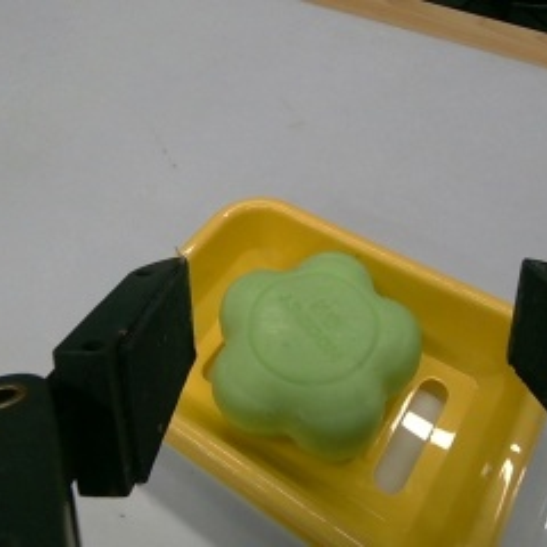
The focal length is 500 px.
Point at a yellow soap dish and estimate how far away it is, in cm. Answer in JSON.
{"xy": [429, 495], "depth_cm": 15.3}
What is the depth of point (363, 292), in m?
0.154
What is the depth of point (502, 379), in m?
0.165
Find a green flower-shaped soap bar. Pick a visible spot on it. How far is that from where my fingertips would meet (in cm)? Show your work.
Where the fingertips would meet: at (348, 302), depth: about 11.2 cm
Green flower-shaped soap bar: at (317, 358), depth: about 14.0 cm
Forward = object depth - fingertip depth = 14.0 - 11.2 = 2.8 cm
Right of the fingertips: about -0.6 cm
Down from the fingertips: about 1.8 cm
Straight-line distance = sqrt(forward^2 + right^2 + down^2) = sqrt(2.8^2 + (-0.6)^2 + 1.8^2) = 3.4 cm
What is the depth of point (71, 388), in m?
0.067
